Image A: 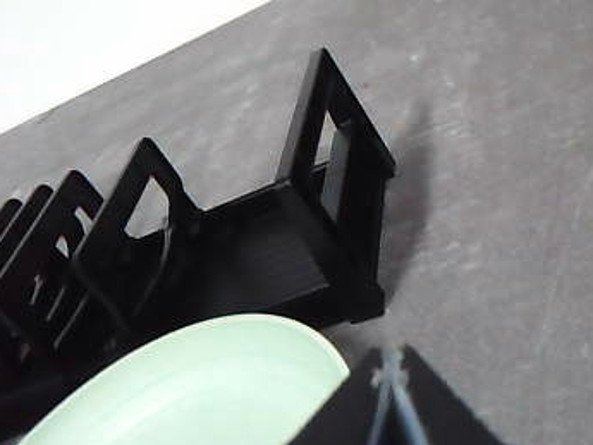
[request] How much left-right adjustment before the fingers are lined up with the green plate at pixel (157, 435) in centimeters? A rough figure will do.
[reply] Left 10 centimeters
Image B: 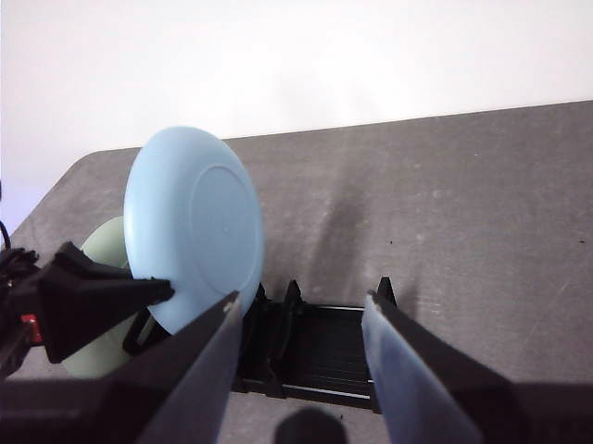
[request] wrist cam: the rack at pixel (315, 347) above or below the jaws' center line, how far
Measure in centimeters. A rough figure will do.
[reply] Down 25 centimeters
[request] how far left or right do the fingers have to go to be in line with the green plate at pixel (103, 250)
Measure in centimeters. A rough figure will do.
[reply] Left 21 centimeters
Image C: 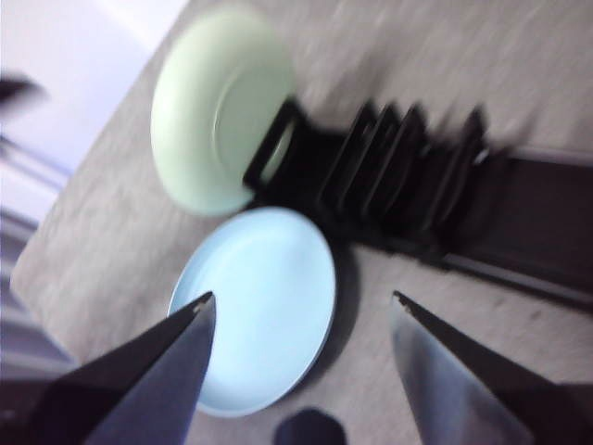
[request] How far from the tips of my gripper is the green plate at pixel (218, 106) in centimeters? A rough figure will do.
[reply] 25 centimeters
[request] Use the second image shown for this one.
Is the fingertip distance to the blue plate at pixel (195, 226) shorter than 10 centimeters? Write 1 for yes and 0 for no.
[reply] 0
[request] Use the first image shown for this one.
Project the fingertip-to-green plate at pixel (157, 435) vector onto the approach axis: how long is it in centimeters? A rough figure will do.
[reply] 17 centimeters
